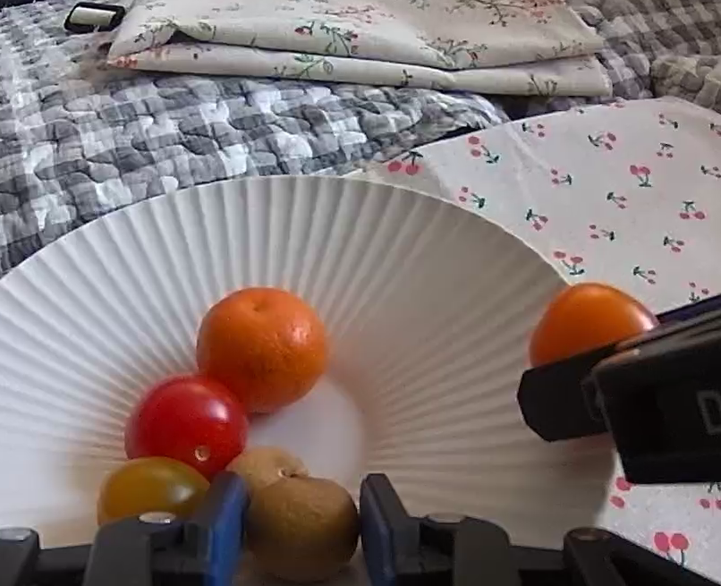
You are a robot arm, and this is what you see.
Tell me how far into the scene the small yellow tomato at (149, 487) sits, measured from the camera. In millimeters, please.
Around 157 mm.
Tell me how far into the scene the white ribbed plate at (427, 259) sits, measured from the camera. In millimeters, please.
Around 246 mm.
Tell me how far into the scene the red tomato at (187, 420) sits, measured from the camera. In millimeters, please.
Around 181 mm.
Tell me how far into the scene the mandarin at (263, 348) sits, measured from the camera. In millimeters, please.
Around 202 mm.
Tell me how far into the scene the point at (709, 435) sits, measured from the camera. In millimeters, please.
Around 75 mm.
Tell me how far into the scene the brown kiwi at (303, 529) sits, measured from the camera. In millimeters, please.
Around 140 mm.
